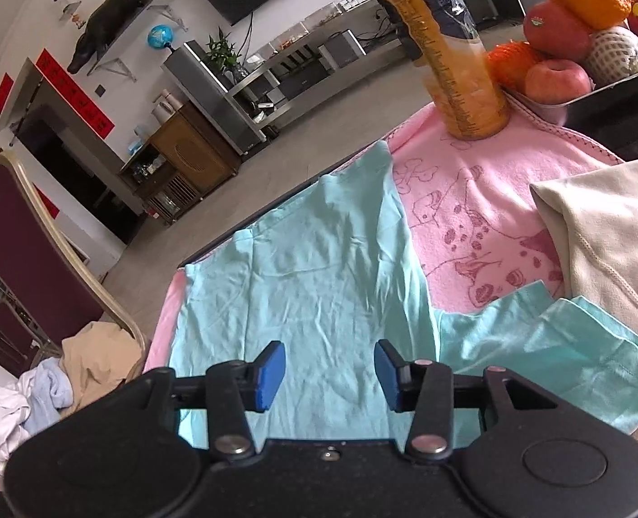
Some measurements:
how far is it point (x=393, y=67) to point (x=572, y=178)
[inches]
Best guess: 82.0 inches.
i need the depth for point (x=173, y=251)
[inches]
Around 83.0 inches.
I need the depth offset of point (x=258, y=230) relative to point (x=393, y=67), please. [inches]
Close to -54.6 inches.
